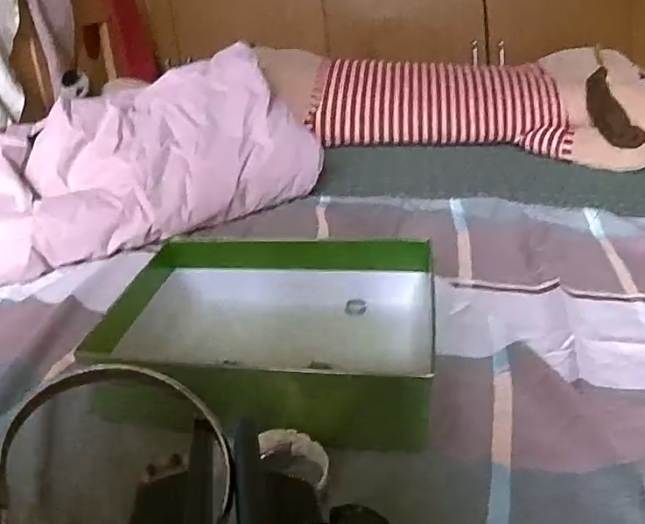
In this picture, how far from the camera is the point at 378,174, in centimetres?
90.2 centimetres
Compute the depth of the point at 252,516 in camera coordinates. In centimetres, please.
8.8 centimetres
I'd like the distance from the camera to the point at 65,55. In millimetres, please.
909 millimetres
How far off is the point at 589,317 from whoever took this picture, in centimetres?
50.3 centimetres
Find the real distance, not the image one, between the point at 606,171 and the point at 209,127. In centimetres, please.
69.0 centimetres
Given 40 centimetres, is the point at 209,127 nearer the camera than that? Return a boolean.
False
